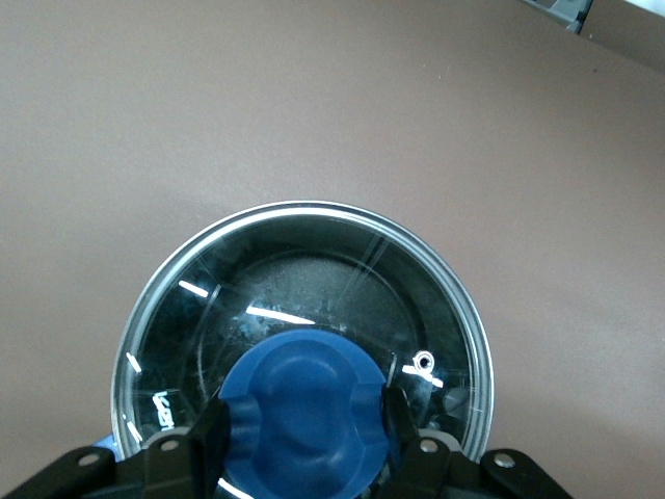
viewer distance to the point at column 494, row 110: 294mm
the point at column 640, row 149 to the point at column 494, row 110 straight line: 115mm
Euclidean distance the point at column 158, row 75 to the point at column 301, row 71: 101mm
true distance the point at column 327, row 414 to the point at column 642, row 466: 276mm
range to the point at column 540, row 450: 279mm
